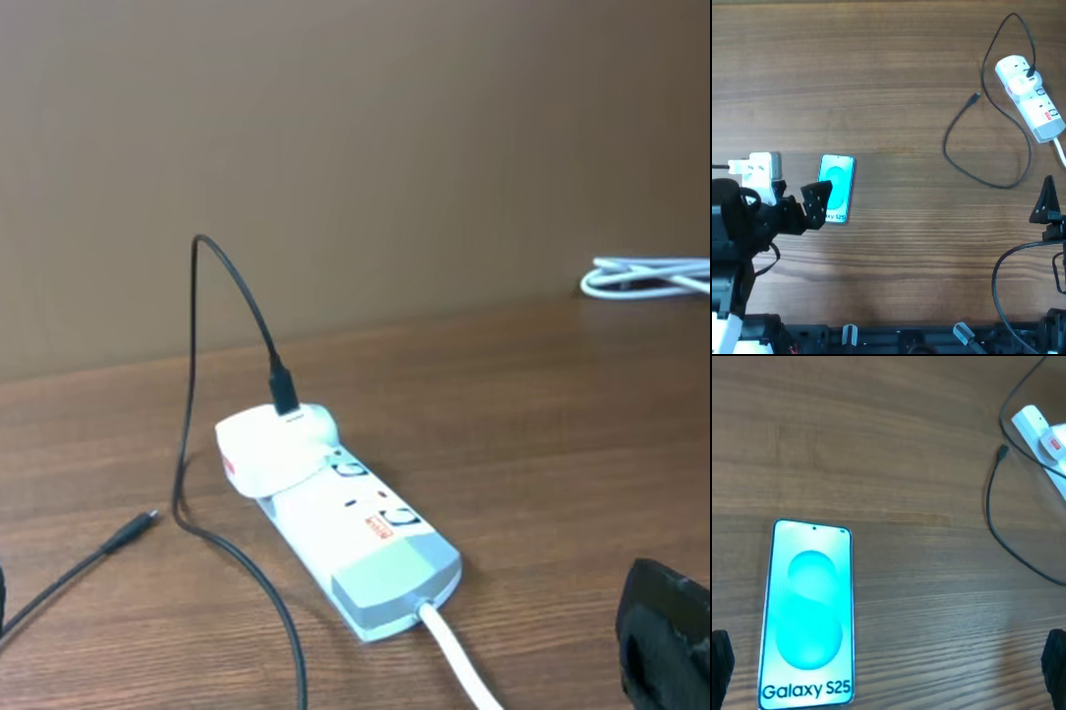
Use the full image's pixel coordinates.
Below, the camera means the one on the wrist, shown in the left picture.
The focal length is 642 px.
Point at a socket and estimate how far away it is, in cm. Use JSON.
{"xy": [348, 523], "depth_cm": 34.3}
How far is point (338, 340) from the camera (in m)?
0.62
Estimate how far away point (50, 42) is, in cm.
51.5
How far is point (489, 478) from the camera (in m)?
0.40
